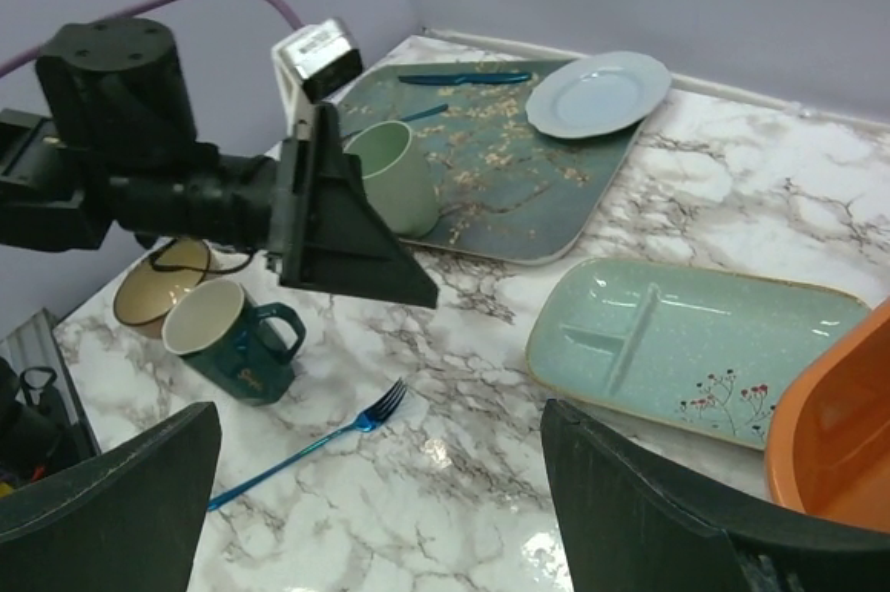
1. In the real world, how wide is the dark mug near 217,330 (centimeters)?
About 7.8cm across.
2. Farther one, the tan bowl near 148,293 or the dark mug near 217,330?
That's the tan bowl.
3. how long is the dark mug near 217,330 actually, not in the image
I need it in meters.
About 0.126m.
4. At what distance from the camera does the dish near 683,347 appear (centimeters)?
That's 45.4cm.
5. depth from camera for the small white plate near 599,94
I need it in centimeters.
Its depth is about 65.6cm.
